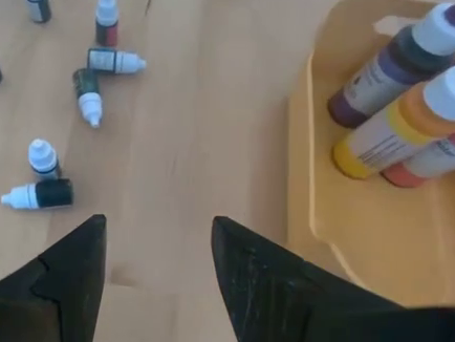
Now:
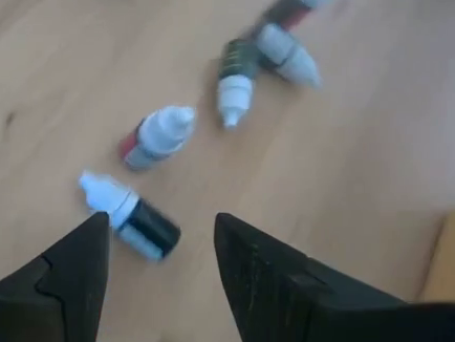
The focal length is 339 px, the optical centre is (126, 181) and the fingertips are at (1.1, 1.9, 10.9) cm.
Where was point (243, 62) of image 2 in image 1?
[84, 84]
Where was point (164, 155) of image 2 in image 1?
[48, 168]
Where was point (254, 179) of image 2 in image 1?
[131, 149]
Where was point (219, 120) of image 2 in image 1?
[89, 124]
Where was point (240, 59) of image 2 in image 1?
[82, 82]
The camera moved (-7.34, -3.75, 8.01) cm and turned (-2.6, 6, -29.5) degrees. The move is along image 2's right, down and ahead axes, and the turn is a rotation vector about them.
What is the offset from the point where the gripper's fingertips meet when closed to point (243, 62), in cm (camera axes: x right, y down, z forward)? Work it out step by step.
Same point in image 1: (84, 84)
Lens distortion: small
With the camera's turn undone = (84, 84) rotated by (2.6, -6, 29.5) degrees = (107, 49)
Parallax in x = 107 - 243 = -136 px
Pixels from centre = 107 - 126 = -19 px
Depth = (focal length × move right - pixels from centre × move ahead) / parallax = (339 × (-7.34) - (-19) × 8.01) / (-136) = (-2488.26 - (-152.19)) / (-136) = -2336.07 / (-136) = 17.2 cm
Right of the camera = (x - centre x) × depth / focal length = (243 - 126) × 17.2 / 339 = 5.9 cm
Down from the camera = (y - centre y) × depth / focal length = (62 - 181) × 17.2 / 339 = -6.0 cm
Offset = (right, down, depth) - fingertips = (5.9, -6.0, 17.2) - (1.1, 1.9, 10.9) = (4.8, -7.9, 6.3) cm
Between the fingers? no
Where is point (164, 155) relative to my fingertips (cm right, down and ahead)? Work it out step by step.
Same point in image 1: (48, 168)
Lens distortion: small
With the camera's turn undone = (48, 168) rotated by (2.6, -6, 29.5) degrees = (32, 105)
Parallax in x = 32 - 164 = -132 px
Pixels from centre = 32 - 126 = -94 px
Depth = (focal length × move right - pixels from centre × move ahead) / parallax = (339 × (-7.34) - (-94) × 8.01) / (-132) = (-2488.26 - (-752.94)) / (-132) = -1735.32 / (-132) = 13.1 cm
Right of the camera = (x - centre x) × depth / focal length = (164 - 126) × 13.1 / 339 = 1.5 cm
Down from the camera = (y - centre y) × depth / focal length = (155 - 181) × 13.1 / 339 = -1.0 cm
Offset = (right, down, depth) - fingertips = (1.5, -1.0, 13.1) - (1.1, 1.9, 10.9) = (0.4, -2.9, 2.2) cm
Between the fingers? no
